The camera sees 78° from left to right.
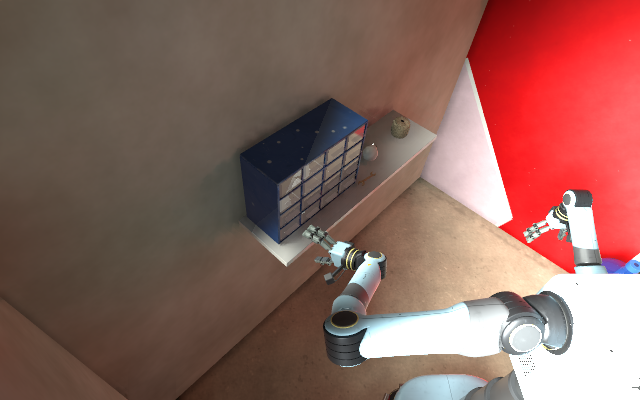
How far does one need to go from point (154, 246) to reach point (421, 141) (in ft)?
3.688

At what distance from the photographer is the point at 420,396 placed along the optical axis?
1.696m

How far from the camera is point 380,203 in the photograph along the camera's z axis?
252.8cm

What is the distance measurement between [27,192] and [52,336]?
47.0 centimetres

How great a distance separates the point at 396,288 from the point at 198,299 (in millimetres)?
1228

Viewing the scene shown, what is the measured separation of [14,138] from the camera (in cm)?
67.5

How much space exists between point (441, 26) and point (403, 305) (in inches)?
56.76

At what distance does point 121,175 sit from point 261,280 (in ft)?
3.383

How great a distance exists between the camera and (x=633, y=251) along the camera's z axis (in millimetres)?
2097

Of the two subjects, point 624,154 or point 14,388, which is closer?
point 14,388

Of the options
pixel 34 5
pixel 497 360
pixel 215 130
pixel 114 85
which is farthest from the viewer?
pixel 497 360

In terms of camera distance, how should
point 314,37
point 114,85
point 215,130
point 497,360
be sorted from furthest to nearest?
point 497,360
point 314,37
point 215,130
point 114,85

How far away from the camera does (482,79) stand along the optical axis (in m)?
2.157

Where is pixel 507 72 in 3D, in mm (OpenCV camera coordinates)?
(965, -656, 2043)

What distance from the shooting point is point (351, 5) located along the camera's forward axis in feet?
3.781

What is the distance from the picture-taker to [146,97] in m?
0.820

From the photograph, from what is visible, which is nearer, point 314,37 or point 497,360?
point 314,37

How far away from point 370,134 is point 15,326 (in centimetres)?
132.7

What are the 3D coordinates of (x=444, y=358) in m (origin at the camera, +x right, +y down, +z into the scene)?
(0.647, 0.824, 2.065)

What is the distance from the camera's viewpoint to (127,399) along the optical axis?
59.29 inches

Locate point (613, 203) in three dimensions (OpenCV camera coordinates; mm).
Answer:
(1502, 18, 2033)

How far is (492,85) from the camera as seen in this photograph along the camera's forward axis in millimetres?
2136
